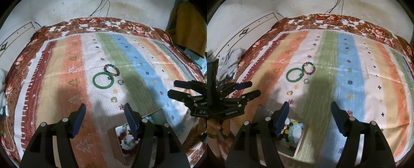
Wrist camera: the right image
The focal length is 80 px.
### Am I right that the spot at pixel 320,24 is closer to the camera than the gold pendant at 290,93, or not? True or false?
false

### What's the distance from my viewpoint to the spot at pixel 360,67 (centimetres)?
30.2cm

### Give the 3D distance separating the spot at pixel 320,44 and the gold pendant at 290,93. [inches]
12.9in

